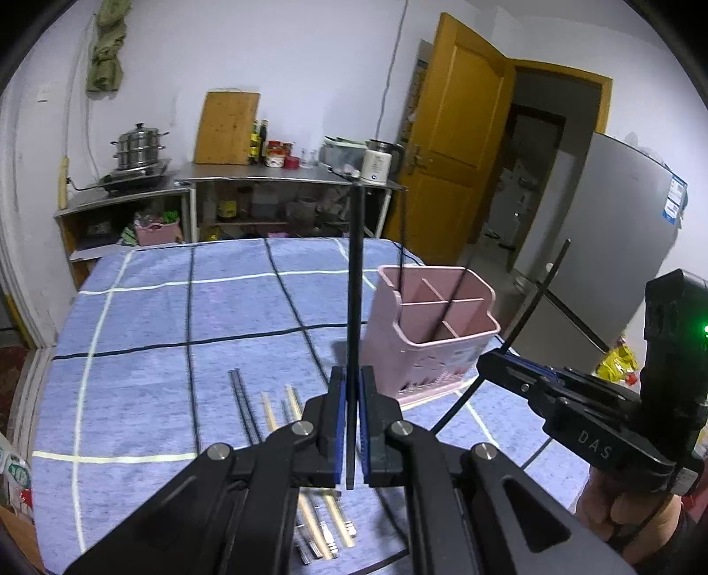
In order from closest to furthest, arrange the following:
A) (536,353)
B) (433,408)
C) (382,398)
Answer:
1. (382,398)
2. (433,408)
3. (536,353)

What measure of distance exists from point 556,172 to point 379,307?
3.031 meters

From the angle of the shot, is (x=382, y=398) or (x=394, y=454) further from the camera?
(x=382, y=398)

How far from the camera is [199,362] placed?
29.7cm

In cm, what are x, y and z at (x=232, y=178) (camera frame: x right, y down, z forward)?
(-50.3, -53.9, 99.9)

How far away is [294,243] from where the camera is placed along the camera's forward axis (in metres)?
0.582

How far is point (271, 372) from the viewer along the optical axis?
1.038 feet

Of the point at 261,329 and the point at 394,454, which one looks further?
the point at 261,329

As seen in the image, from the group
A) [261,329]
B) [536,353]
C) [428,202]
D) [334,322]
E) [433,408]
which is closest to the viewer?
[433,408]

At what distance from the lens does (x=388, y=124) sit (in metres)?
1.537

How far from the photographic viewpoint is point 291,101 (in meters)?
1.230

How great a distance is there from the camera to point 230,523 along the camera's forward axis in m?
0.047

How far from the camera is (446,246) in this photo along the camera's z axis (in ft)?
6.497

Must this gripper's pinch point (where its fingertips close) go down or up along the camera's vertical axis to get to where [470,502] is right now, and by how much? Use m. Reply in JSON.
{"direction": "down", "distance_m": 0.019}

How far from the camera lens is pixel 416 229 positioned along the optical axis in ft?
5.702

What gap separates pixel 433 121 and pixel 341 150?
580 mm

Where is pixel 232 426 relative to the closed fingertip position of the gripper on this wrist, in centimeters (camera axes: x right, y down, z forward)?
(-12.4, 9.4, 11.6)

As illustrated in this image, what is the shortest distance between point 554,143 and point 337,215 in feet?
8.295

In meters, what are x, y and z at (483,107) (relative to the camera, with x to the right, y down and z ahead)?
(0.890, -1.312, 1.304)

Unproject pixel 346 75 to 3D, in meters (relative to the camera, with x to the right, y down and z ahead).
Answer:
(-0.021, -1.391, 1.224)

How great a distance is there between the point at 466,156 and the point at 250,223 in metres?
1.453

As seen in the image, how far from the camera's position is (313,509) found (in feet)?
0.641

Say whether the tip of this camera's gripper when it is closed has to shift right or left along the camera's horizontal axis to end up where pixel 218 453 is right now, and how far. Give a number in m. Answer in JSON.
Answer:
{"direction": "left", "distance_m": 0.038}

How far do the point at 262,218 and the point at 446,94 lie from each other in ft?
4.398

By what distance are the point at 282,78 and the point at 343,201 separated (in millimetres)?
883

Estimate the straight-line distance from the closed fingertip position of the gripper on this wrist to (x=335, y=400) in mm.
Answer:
37

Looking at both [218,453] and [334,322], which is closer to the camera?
[218,453]
